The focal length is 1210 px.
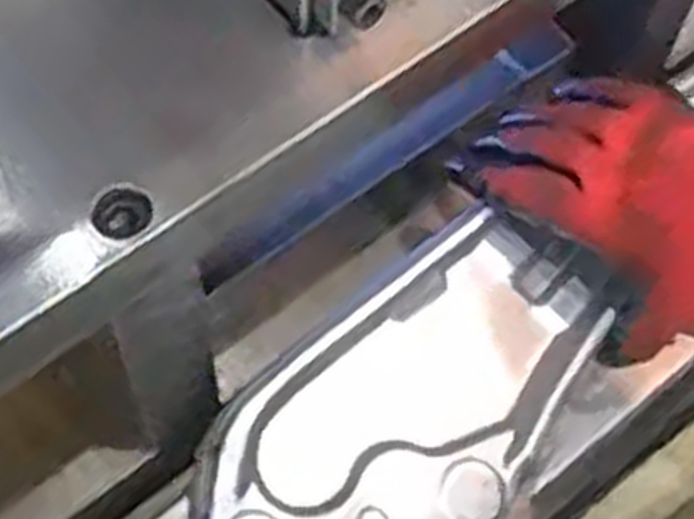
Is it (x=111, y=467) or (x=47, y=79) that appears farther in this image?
(x=111, y=467)

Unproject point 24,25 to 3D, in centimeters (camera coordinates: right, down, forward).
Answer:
(-13.8, -10.0, 51.6)

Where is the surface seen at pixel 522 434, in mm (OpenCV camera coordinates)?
(78, 78, 548)

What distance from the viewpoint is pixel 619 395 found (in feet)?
2.193

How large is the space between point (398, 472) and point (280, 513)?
55mm

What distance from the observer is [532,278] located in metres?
0.582

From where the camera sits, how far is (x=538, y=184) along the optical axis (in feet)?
1.805

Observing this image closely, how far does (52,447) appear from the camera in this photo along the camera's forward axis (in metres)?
0.579

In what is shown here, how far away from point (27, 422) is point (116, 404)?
0.137 ft

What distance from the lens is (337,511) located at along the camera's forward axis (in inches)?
20.49

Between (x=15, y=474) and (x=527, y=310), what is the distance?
0.834ft

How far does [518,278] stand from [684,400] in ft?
0.509

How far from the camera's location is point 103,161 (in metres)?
0.542

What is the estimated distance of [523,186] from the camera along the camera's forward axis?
1.812 ft

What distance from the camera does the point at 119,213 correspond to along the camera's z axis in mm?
430

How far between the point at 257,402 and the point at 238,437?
0.058ft

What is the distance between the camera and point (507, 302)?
0.583 meters

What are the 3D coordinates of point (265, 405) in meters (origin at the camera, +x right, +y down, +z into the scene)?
(-0.035, 0.063, 0.526)

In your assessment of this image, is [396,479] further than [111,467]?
No
